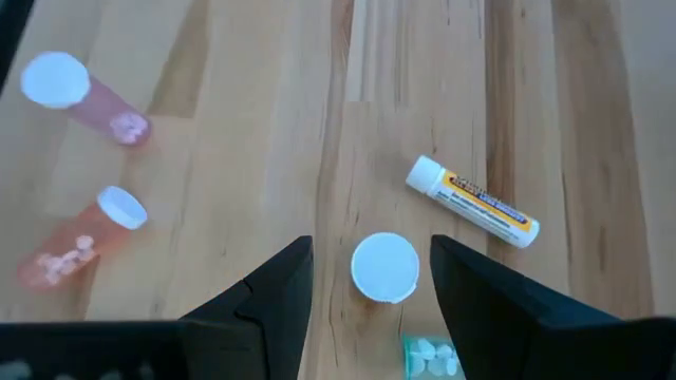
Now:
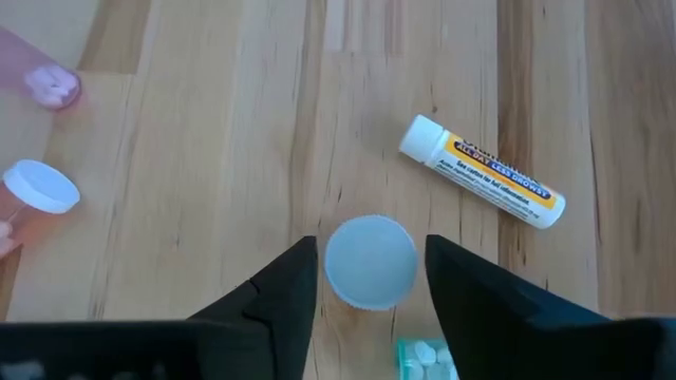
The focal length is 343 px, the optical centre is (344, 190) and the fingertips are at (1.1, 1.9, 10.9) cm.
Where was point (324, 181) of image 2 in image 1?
[345, 206]
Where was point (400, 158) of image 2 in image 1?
[407, 190]
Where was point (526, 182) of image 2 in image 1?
[507, 210]
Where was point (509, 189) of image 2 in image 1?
[494, 215]
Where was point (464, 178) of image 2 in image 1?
[457, 206]
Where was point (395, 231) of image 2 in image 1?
[404, 247]
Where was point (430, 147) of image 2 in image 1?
[430, 181]
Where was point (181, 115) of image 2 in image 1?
[228, 151]
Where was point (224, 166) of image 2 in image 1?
[263, 193]
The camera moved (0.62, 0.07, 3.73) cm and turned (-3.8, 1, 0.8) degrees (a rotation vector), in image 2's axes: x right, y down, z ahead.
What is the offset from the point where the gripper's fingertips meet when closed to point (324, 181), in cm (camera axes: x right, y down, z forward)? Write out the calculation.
In image 1: (345, 206)
Lens distortion: small
Without the rotation = (345, 206) rotated by (3.8, -1, -0.8) degrees = (339, 183)
Parallax in x = 339 − 324 = 15 px
Pixels from centre = 339 − 344 = -5 px
Depth = (focal length × move right − pixels from centre × move ahead) ÷ parallax = (343 × 0.62 − (-5) × 3.73) ÷ 15 = (212.66 − (-18.65)) ÷ 15 = 231.31 ÷ 15 = 15.4 cm
Right of the camera = (x − centre x) × depth ÷ focal length = (324 − 344) × 15.4 ÷ 343 = -0.9 cm
Down from the camera = (y − centre y) × depth ÷ focal length = (181 − 190) × 15.4 ÷ 343 = -0.4 cm
Offset = (right, down, depth) − fingertips = (-0.9, -0.4, 15.4) − (1.1, 1.9, 10.9) = (-2.0, -2.3, 4.5) cm
Between the fingers? no
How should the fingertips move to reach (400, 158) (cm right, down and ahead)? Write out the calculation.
In image 1: (407, 190)
Lens distortion: small
Without the rotation = (407, 190) rotated by (3.8, -1, -0.8) degrees = (401, 166)
Parallax in y = 166 − 158 = 8 px, too small to triangulate
Depth ≈ 15.9 cm
Right of the camera = (x − centre x) × depth ÷ focal length = (400 − 344) × 15.9 ÷ 343 = 2.6 cm
Down from the camera = (y − centre y) × depth ÷ focal length = (158 − 190) × 15.9 ÷ 343 = -1.5 cm
Offset = (right, down, depth) − fingertips = (2.6, -1.5, 15.9) − (1.1, 1.9, 10.9) = (1.5, -3.4, 5.0) cm
Between the fingers? no
